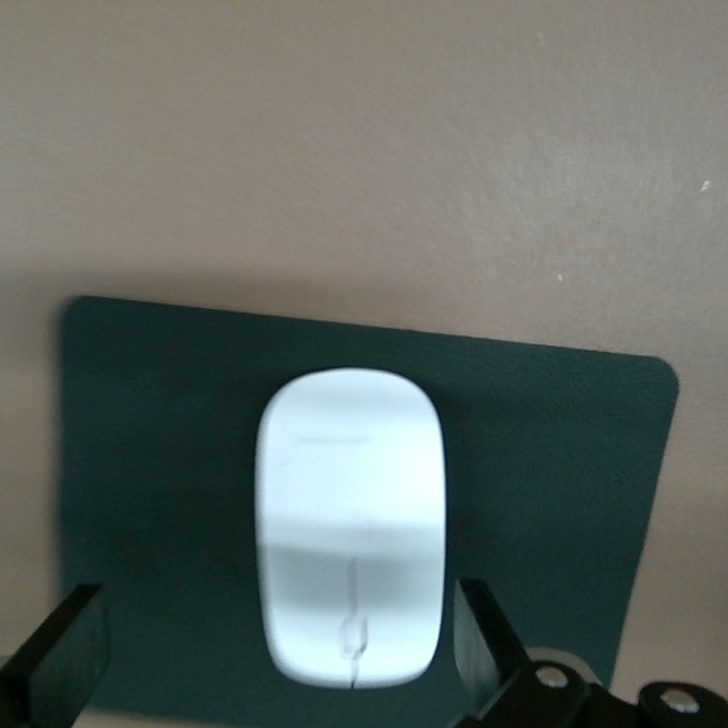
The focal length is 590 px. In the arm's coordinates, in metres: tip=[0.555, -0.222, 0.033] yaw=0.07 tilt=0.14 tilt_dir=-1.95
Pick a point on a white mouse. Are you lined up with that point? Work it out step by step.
White mouse: at (351, 514)
Going straight down, the gripper lands at: (292, 553)
Gap right in the image ≈ 0.018 m
Gap up in the image ≈ 0.013 m
Image right, in the arm's axes = (cos(yaw), sin(yaw)) = (cos(0.07), sin(0.07)) = (0.998, 0.070)
Image up, in the arm's axes = (-sin(yaw), cos(yaw)) = (-0.070, 0.998)
Move = gap right · image right + gap up · image up = 0.018 · (0.998, 0.070) + 0.013 · (-0.070, 0.998) = (0.017, 0.014) m
New position = tip + move = (0.555, -0.222) + (0.017, 0.014) = (0.572, -0.208) m
Length of the move = √(0.017² + 0.014²) = 0.022 m
Lined up (within 0.02 m)? 0.022 ≥ 0.02, so no
